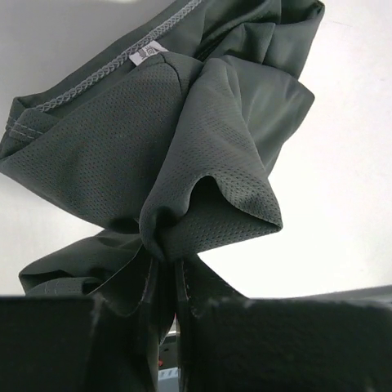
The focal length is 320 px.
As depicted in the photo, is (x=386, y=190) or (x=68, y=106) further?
(x=386, y=190)

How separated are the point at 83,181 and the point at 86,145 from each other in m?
0.02

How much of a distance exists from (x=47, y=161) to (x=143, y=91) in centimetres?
5.3

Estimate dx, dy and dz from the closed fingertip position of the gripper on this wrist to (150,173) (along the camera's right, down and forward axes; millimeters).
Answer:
(-5, -31, -4)

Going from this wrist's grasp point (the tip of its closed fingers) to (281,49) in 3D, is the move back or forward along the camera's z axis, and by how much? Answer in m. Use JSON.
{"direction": "forward", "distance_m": 0.054}

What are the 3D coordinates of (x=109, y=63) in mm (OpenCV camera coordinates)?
(-45, -69, 163)

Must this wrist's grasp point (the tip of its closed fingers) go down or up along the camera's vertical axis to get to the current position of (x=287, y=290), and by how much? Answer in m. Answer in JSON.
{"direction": "down", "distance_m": 0.113}

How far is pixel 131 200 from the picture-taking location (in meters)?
0.14

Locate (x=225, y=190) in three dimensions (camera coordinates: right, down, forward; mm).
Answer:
(9, -2, 111)

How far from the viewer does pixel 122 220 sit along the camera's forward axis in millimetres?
147

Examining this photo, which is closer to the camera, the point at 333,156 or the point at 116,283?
the point at 116,283

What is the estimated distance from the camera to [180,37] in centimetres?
18.5

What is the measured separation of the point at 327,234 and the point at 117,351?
396mm

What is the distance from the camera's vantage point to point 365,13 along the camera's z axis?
9.61 inches

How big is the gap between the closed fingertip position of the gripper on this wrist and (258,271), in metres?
0.28

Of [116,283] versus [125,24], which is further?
[125,24]

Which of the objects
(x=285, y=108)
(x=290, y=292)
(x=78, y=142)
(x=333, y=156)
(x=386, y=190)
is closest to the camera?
(x=78, y=142)

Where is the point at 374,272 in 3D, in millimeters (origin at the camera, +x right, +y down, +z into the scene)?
(274, 118, 510)

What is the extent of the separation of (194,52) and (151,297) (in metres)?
0.16

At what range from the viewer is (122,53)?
0.17 metres

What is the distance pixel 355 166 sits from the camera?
1.124 feet

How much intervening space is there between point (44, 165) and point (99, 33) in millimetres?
105

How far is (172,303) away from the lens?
0.11 meters

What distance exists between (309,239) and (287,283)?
85mm

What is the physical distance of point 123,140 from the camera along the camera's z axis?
0.460 feet

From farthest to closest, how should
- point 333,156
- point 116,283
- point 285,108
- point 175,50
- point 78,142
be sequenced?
point 333,156, point 285,108, point 175,50, point 78,142, point 116,283

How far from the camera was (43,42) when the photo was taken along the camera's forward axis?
18.7 centimetres
